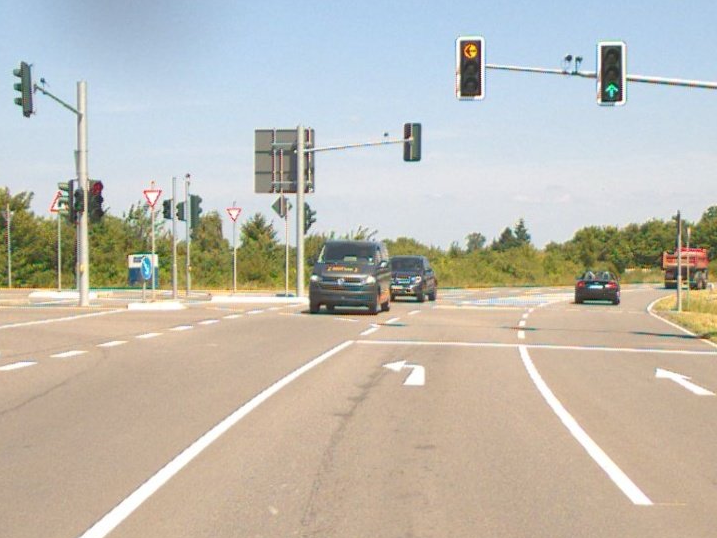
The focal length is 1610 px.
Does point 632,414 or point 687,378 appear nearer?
point 632,414

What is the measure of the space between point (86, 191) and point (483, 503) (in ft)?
121

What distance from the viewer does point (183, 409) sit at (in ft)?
54.4

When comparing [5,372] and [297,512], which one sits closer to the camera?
[297,512]

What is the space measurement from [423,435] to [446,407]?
8.60ft

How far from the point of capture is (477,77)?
1403 inches

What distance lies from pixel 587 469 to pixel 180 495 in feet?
10.8

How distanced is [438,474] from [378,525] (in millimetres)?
2321

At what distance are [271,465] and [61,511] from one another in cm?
260

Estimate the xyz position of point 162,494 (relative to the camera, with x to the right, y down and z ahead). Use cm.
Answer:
(-129, 142, 1067)

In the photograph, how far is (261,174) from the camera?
197 feet

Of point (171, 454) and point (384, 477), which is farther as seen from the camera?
point (171, 454)

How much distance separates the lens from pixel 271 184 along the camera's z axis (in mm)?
60001

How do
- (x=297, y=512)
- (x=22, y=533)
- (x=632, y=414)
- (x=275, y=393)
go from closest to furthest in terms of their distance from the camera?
(x=22, y=533) < (x=297, y=512) < (x=632, y=414) < (x=275, y=393)

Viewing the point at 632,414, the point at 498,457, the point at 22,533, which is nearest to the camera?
the point at 22,533

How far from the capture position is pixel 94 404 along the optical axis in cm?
1717

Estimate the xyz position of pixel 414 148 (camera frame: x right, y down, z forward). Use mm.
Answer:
(2077, -4218, 59141)

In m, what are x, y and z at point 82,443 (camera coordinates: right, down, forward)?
(-2.30, 1.38, 13.57)

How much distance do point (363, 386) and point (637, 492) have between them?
9.05 m

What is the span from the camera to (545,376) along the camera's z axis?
71.9ft

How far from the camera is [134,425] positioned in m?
15.0

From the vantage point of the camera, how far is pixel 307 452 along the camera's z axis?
12951 mm

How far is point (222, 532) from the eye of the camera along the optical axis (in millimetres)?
9257
